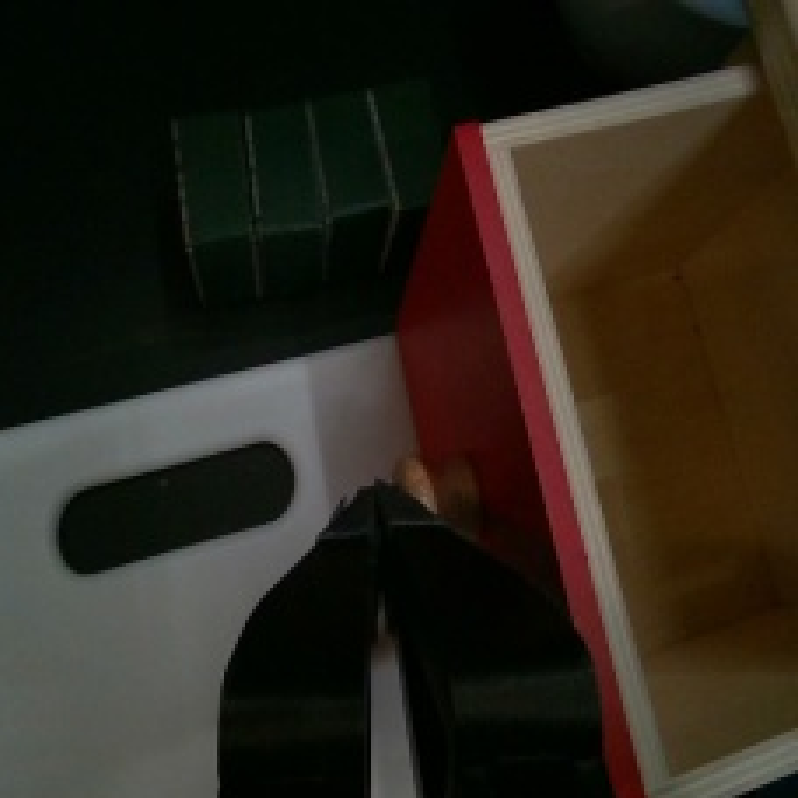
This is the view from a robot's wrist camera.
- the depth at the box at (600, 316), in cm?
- 21.6 centimeters
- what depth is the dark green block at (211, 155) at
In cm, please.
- 18.2 centimeters
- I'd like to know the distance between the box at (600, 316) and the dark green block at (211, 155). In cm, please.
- 15.2 centimeters
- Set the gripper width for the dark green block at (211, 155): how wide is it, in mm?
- 23 millimeters
